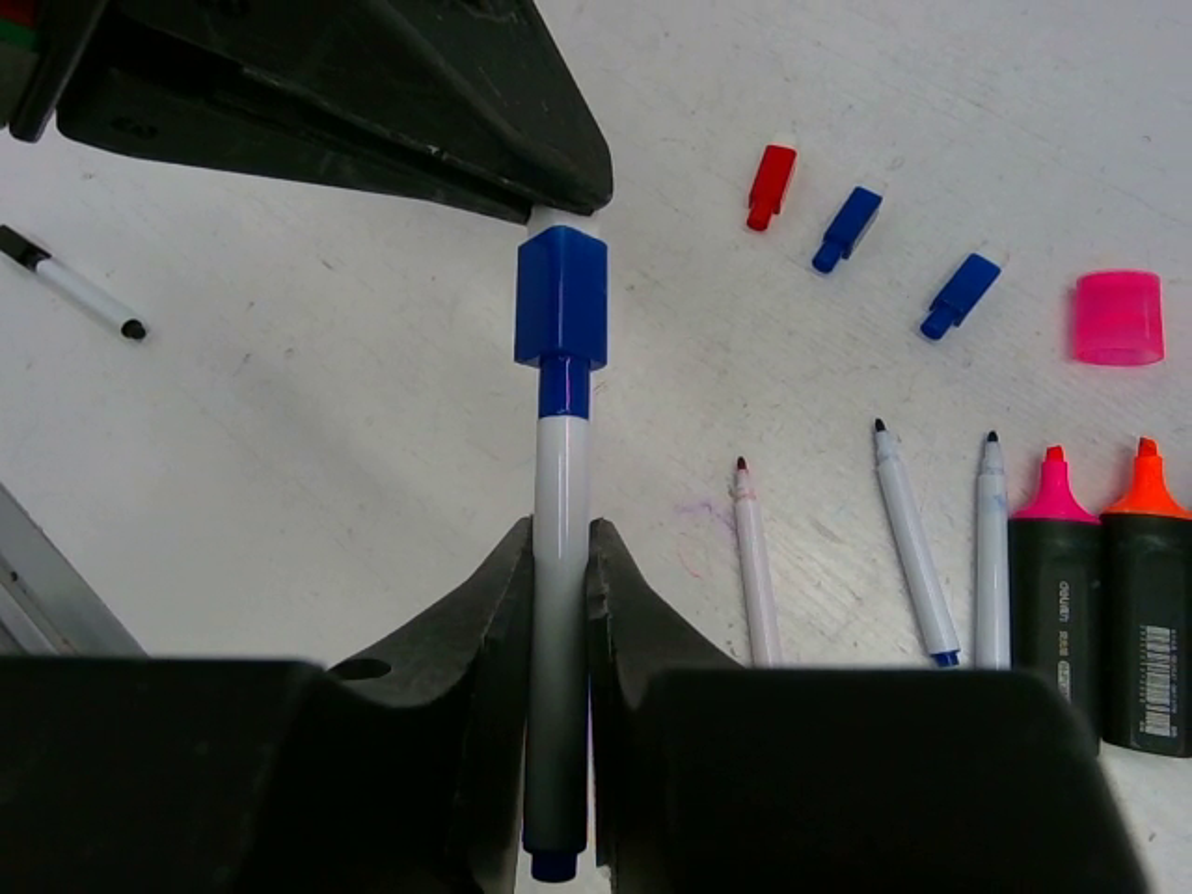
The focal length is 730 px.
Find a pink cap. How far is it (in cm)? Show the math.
Location: (1114, 302)
Opposite edges: (1118, 270), (1118, 365)
Size in pixels = 365 - 270 = 95 px
Physical size ≈ 3.4 cm
Depth = focal length × physical size / size in pixels = 730 × 3.4 / 95 = 26.1 cm
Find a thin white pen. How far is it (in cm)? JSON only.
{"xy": [751, 539], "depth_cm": 26.5}
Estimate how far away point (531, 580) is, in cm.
11.7
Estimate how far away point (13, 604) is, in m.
0.33
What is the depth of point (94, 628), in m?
0.32
